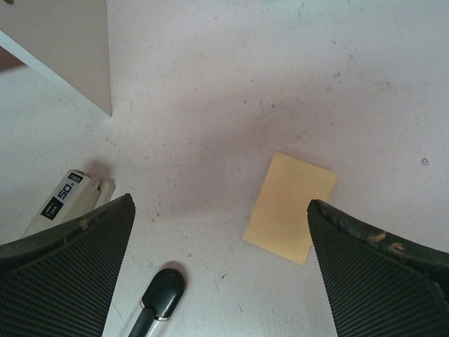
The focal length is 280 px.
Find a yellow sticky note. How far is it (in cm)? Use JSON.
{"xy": [278, 227], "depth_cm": 21.7}
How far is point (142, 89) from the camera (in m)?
0.278
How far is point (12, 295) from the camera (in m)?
0.065
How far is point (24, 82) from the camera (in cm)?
30.9
